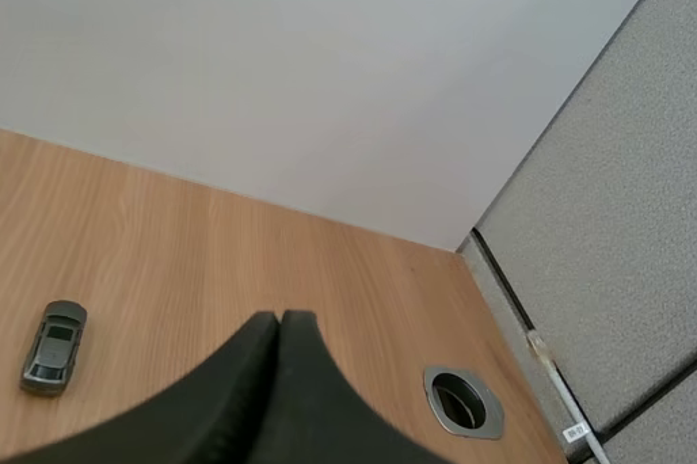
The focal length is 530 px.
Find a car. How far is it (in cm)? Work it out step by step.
Pixel: (50, 358)
Edge pixels: (34, 341), (77, 355)
Size in the image = √((77 − 34)² + (355 − 341)²) = 45 px
True size ≈ 2.6 cm
Depth = focal length × true size / size in the image = 530 × 2.6 / 45 = 30.6 cm
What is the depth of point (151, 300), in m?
0.403
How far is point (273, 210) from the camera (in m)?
0.571
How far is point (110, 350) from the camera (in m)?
0.354
